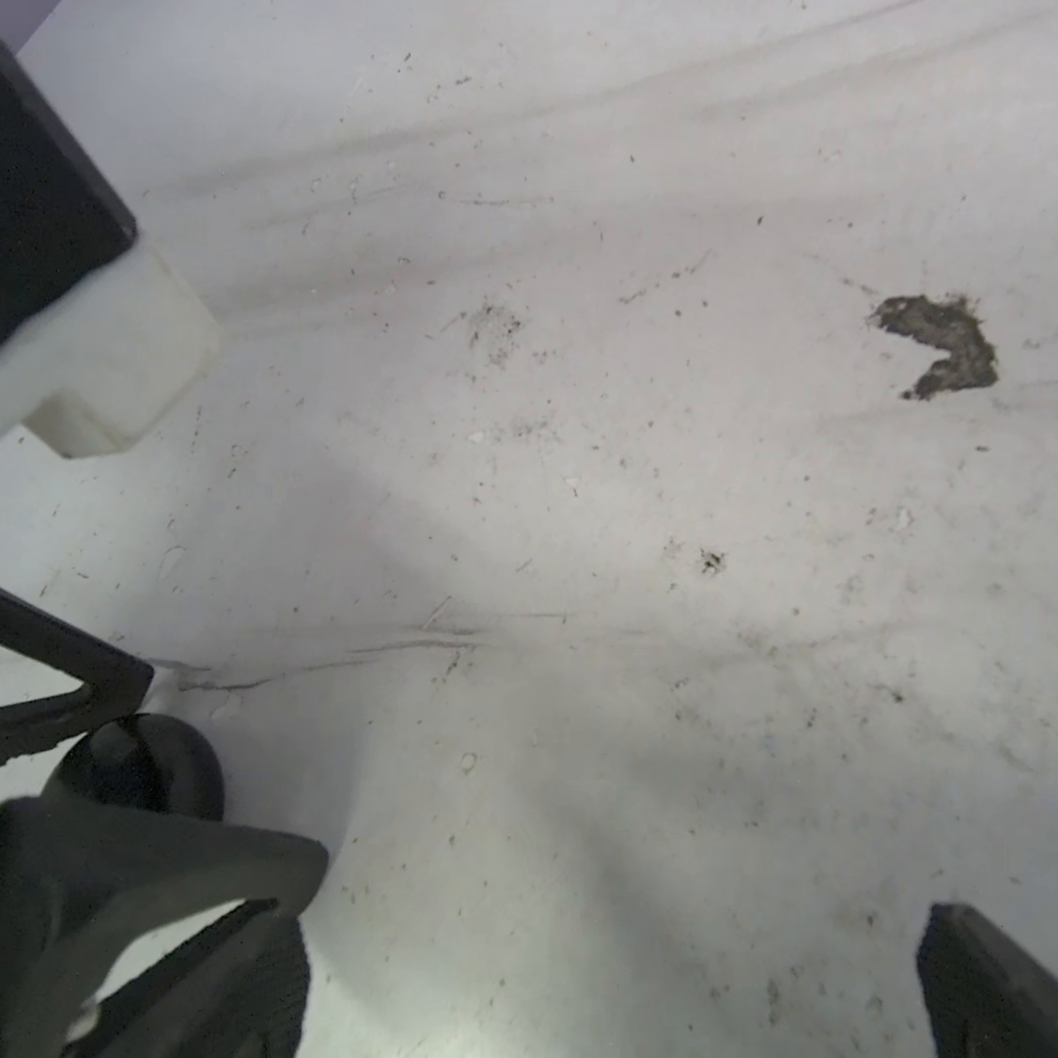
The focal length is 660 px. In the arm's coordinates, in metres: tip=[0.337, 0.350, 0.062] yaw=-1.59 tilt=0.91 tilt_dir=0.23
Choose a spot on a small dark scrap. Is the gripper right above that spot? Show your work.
Small dark scrap: at (939, 322)
Going straight down, the gripper lands at: (672, 928)
Gap right in the picture ≈ 0.071 m
Gap up in the picture ≈ 0.124 m
Picture right, in the arm's axes = (cos(yaw), sin(yaw)) = (cos(-1.59), sin(-1.59)) = (-0.019, -1.000)
Picture up, in the arm's axes = (-sin(yaw), cos(yaw)) = (1.000, -0.019)
Move = gap right · picture right + gap up · picture up = 0.071 · (-0.019, -1.000) + 0.124 · (1.000, -0.019) = (0.123, -0.073) m
New position = tip + move = (0.337, 0.350) + (0.123, -0.073) = (0.460, 0.277) m
Distance to move = √(0.123² + (-0.073)²) = 0.143 m
Lined up (within 0.02 m)? 0.143 ≥ 0.02, so no
